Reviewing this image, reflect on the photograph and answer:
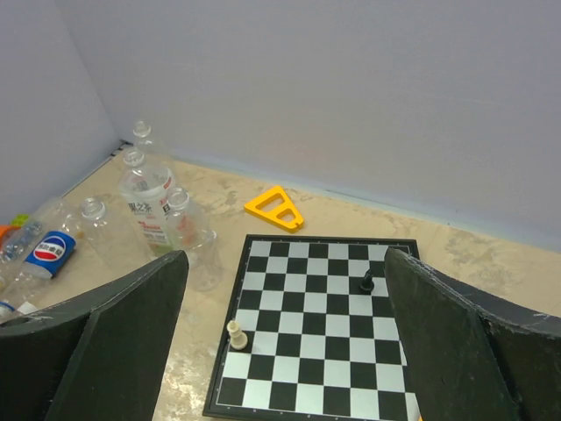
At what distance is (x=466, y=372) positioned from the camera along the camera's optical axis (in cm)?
8.1

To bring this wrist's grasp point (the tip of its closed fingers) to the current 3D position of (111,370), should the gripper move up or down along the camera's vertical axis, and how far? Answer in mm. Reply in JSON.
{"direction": "down", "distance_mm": 22}

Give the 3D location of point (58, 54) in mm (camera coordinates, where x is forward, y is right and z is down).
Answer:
(794, -534, -375)

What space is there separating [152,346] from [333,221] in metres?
0.607

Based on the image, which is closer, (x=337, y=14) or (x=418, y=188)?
(x=337, y=14)

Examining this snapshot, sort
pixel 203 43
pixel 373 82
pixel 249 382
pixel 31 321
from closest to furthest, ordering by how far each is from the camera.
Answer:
pixel 31 321 → pixel 249 382 → pixel 373 82 → pixel 203 43

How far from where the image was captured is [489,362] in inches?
2.83

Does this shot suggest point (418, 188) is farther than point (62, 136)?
No

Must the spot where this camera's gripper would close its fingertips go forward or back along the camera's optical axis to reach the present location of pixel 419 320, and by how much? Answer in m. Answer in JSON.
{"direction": "back", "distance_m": 0.040}

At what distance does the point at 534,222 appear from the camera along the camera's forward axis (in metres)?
0.625

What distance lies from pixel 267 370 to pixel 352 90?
0.476 metres

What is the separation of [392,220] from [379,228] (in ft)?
0.115

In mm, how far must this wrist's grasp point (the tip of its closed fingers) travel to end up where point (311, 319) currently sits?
411

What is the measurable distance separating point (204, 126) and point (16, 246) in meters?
0.461

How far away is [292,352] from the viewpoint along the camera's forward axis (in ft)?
1.638

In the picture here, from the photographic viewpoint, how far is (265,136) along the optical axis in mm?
759

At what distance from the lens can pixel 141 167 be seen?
543mm

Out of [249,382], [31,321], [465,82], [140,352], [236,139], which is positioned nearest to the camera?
[31,321]

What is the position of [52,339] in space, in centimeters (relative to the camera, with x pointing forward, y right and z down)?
(6.5, -4.5, 2.4)

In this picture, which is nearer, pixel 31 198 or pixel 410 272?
pixel 410 272

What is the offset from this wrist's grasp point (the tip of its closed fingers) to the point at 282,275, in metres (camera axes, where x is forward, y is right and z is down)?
(0.444, -0.007, 0.085)

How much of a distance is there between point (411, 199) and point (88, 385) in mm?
700

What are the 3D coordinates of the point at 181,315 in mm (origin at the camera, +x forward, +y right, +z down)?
(578, -177, 167)

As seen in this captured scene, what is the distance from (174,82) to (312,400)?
686 millimetres

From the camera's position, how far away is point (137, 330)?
10.1 cm

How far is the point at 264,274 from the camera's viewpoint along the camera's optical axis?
0.599 meters

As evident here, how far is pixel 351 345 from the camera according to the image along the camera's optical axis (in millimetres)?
500
